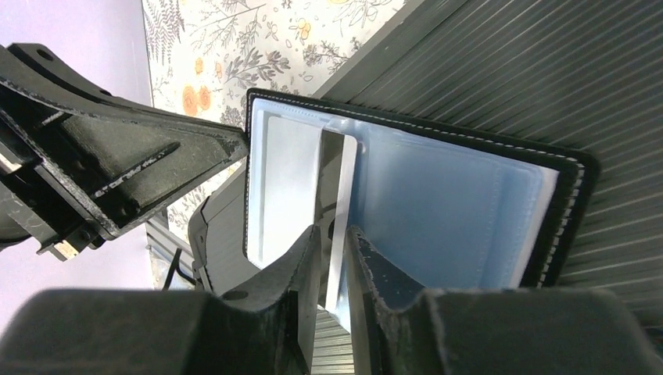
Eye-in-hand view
Could you estimate how far the point at (610, 228) is from the camera in m? Just the number.

0.089

Along the optical axis, what's the offset from the point at (645, 236) to the point at (252, 50) in m? Just the number.

0.251

Tell me which of the point at (355, 151) and the point at (269, 144) sits nearer to the lens.

point at (355, 151)

Say the depth of the point at (270, 229). (in m) Just the number.

0.179

Say whether the point at (218, 58) is located less than 0.2 m from the camera that shot this.

no

Can you estimate how far the point at (252, 50) is from the point at (610, 228) in m? Just the number.

0.328

